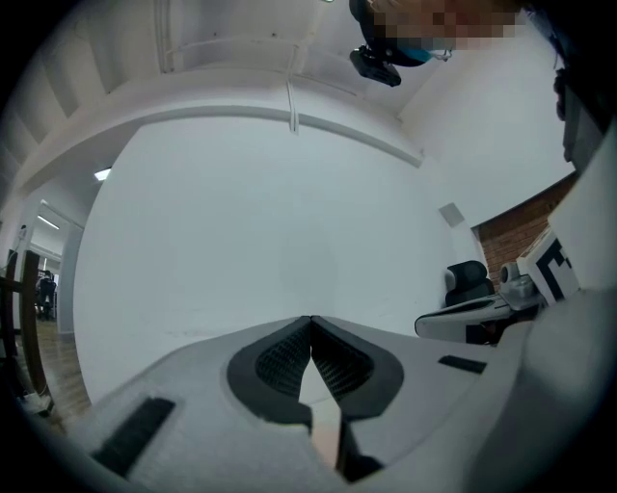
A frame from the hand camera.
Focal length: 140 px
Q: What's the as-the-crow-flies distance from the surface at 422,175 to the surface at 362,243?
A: Around 122.1 centimeters
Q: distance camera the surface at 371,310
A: Around 52.6 centimeters
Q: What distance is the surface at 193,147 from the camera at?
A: Around 51.7 centimeters
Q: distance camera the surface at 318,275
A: Around 50.9 centimeters
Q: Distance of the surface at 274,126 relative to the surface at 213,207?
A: Around 63.5 centimeters
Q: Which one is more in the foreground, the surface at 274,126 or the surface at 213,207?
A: The surface at 213,207
